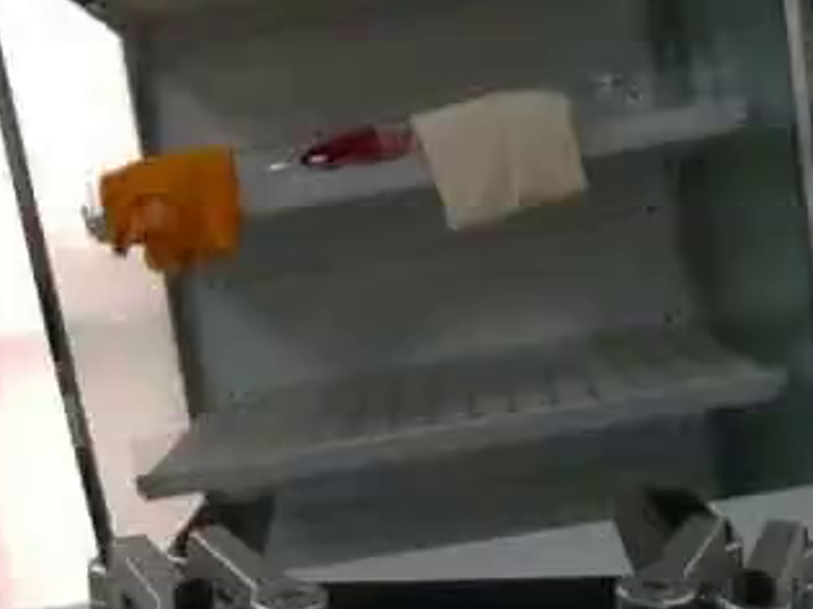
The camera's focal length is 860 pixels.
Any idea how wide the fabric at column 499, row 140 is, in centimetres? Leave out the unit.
19.2
